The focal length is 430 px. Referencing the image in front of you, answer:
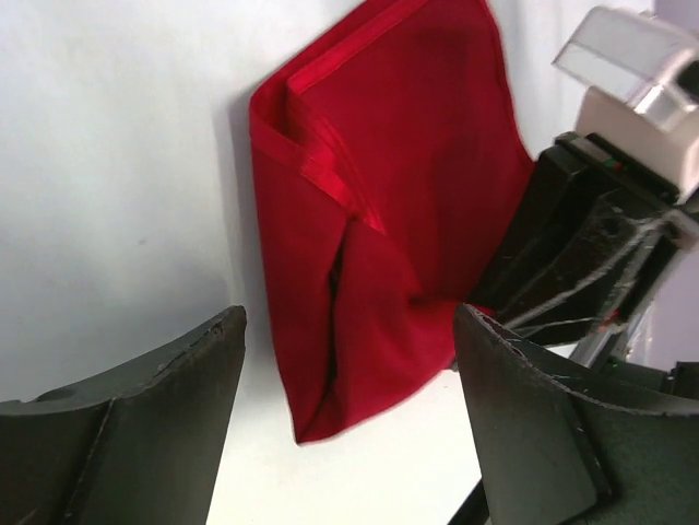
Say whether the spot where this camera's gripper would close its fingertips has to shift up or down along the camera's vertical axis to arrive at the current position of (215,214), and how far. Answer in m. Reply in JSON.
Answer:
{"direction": "up", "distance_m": 0.034}

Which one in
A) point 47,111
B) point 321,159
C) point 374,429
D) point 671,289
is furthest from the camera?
point 671,289

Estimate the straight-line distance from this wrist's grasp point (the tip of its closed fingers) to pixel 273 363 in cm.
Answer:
4.2

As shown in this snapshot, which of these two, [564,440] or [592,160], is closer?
[564,440]

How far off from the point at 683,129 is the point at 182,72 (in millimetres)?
178

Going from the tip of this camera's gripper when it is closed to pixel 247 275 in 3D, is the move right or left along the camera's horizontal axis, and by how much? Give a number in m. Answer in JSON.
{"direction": "left", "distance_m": 0.037}

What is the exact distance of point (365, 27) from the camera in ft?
0.603

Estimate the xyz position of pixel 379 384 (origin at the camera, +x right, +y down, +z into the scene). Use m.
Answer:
(0.011, 0.049, 0.171)

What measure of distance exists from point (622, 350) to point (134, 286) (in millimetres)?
599

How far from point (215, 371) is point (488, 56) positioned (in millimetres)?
236

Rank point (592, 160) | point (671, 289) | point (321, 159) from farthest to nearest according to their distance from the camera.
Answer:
point (671, 289)
point (592, 160)
point (321, 159)

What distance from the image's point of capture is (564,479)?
72mm

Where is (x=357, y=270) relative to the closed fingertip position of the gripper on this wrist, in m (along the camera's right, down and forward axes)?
(0.004, -0.014, 0.019)

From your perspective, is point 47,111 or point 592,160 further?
point 592,160

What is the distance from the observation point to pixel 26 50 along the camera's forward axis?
0.104m

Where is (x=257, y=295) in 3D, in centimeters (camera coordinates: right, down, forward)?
(-3.6, 1.3, 16.0)

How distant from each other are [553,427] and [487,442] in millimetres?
41

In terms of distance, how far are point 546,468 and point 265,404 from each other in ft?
0.381

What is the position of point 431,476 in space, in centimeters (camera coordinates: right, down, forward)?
(4.9, 13.4, 26.3)

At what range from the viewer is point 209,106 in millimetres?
138

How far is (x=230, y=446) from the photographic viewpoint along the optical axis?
15.9 cm

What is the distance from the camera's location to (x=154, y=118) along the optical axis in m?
0.127

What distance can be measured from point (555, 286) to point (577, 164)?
0.057 metres

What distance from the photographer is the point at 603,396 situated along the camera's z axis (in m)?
0.070

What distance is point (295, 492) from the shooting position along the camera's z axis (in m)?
0.185

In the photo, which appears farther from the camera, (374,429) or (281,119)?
(374,429)

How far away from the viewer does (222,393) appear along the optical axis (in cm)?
12.0
